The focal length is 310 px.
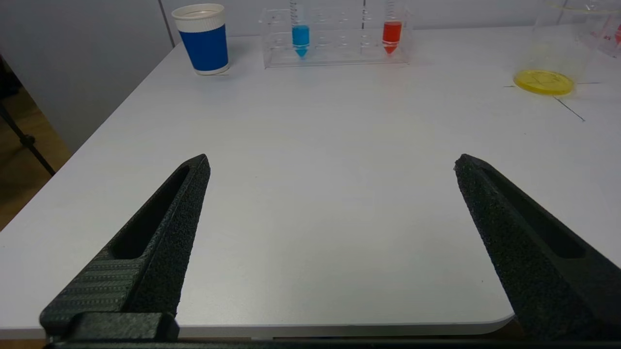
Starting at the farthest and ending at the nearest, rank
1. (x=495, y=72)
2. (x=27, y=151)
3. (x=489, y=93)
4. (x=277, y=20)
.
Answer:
(x=27, y=151), (x=277, y=20), (x=495, y=72), (x=489, y=93)

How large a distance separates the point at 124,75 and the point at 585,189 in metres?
0.890

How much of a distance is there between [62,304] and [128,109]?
1.467ft

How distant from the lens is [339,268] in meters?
0.239

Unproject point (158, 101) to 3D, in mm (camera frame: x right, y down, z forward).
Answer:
(-220, -105, 460)

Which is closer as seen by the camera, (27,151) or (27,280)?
(27,280)

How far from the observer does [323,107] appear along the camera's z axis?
0.425 meters

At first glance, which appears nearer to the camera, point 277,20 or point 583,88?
point 583,88

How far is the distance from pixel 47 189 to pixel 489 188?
0.397 meters

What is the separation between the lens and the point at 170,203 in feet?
0.303

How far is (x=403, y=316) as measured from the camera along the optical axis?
0.209 m

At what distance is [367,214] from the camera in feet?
0.914

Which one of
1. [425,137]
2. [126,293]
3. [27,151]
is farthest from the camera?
[27,151]

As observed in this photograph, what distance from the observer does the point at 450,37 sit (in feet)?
2.024

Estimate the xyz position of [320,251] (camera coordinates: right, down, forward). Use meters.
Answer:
(0.011, 0.064, 0.251)

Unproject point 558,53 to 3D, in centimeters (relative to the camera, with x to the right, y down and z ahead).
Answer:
(33.4, -15.8, 41.2)

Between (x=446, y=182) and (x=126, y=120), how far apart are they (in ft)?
1.333

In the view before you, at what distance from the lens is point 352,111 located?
415mm

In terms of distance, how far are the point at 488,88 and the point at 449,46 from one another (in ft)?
0.575

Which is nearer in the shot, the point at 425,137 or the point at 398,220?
the point at 398,220

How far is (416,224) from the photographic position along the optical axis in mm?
268

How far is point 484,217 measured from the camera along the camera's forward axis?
0.330 ft

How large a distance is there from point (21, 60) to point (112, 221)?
752mm
